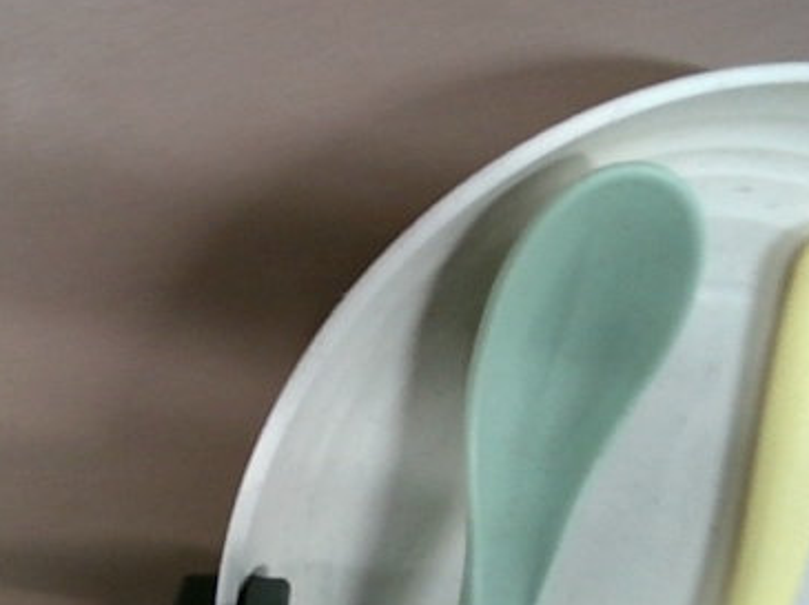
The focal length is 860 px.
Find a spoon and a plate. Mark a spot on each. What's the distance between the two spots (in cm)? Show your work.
Spoon: at (568, 373), depth: about 16.3 cm
Plate: at (346, 506), depth: about 16.7 cm
Difference across the image: about 4.9 cm
Depth difference = 16.7 - 16.3 = 0.4 cm
Distance = sqrt(difference across the image^2 + depth difference^2) = sqrt(4.9^2 + 0.4^2) = 4.9 cm
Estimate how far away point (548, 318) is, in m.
0.157
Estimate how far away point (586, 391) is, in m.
0.165
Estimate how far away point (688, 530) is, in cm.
18.5
